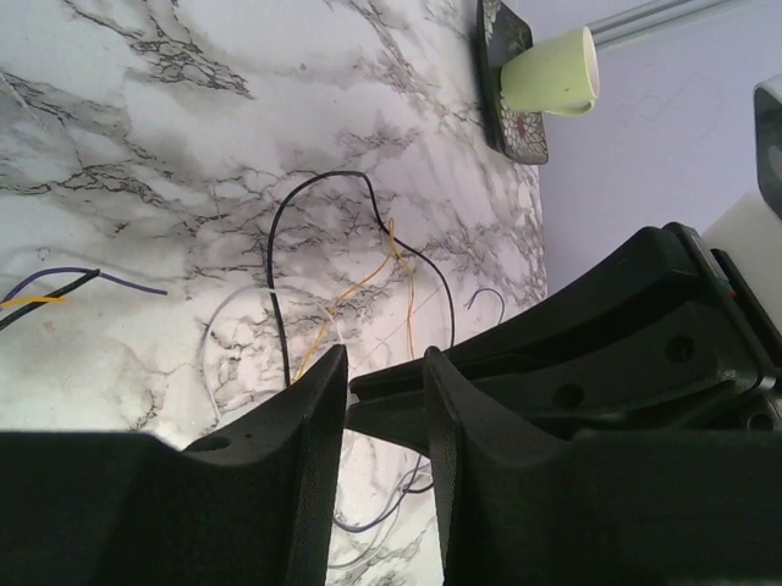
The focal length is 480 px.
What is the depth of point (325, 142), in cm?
32.3
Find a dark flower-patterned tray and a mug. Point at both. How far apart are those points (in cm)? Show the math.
Dark flower-patterned tray: pixel (515, 133), depth ≈ 63.5 cm
Mug: pixel (552, 78), depth ≈ 56.0 cm
Difference in the image plane ≈ 4.8 cm
Depth difference = 63.5 - 56.0 = 7.5 cm
Distance = √(difference in the image plane² + depth difference²) = √(4.8² + 7.5²) = 8.9 cm
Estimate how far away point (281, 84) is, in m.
0.293
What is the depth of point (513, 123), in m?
0.632
